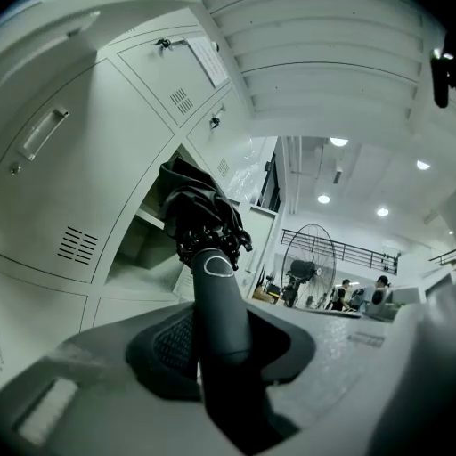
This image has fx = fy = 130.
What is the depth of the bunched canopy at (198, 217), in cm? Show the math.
Actual span ≈ 6.5 cm
Opposite edges: (166, 234), (229, 201)
Apparent span = sqrt((229 - 166)^2 + (234 - 201)^2) = 71 px
Depth = focal length * actual span / apparent span = 130 * 6.5 / 71 = 11.9 cm
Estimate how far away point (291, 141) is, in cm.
302.4
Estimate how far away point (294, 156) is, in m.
3.409
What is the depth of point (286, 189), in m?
4.391
